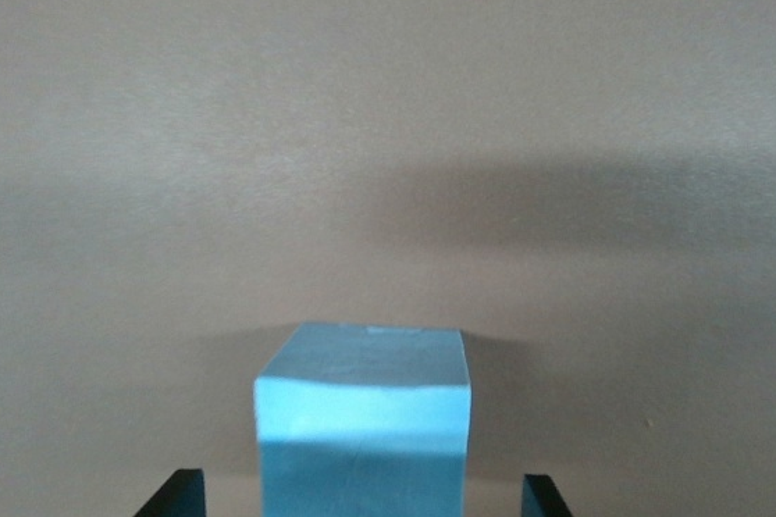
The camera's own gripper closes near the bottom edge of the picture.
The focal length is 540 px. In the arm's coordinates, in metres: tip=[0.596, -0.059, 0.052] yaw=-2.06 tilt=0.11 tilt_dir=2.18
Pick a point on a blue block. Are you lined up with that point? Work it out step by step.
Blue block: pixel (365, 442)
Going straight down, the gripper lands at: (364, 505)
Error right in the image ≈ 0.003 m
Error up in the image ≈ 0.026 m
Image right, in the arm's axes = (cos(yaw), sin(yaw)) = (cos(-2.06), sin(-2.06)) = (-0.470, -0.883)
Image up, in the arm's axes = (-sin(yaw), cos(yaw)) = (0.883, -0.470)
Move = error right × image right + error up × image up = 0.003 × (-0.470, -0.883) + 0.026 × (0.883, -0.470) = (0.022, -0.015) m
Goal = tip + move = (0.596, -0.059) + (0.022, -0.015) = (0.618, -0.074) m
Distance to move = √(0.022² + (-0.015)²) = 0.027 m
Lined up (within 0.02 m)? 0.027 ≥ 0.02, so no
